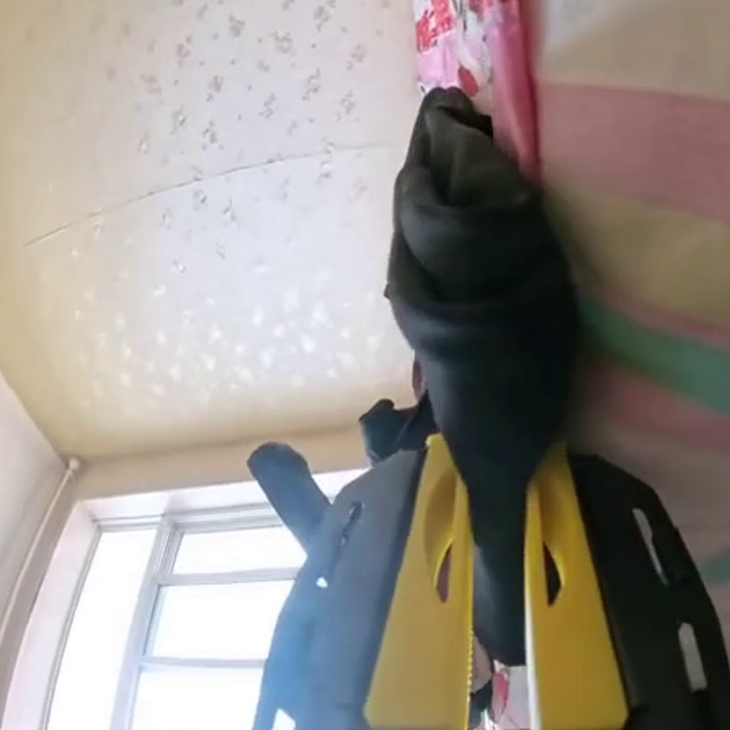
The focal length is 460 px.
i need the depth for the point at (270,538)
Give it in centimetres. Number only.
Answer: 221.3
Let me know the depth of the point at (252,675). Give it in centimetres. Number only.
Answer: 160.4
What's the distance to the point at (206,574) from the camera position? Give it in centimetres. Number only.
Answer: 208.3
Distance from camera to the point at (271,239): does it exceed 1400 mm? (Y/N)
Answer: Y
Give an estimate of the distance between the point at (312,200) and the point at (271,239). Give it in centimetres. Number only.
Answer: 22.5
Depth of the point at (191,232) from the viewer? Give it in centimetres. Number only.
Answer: 181.5
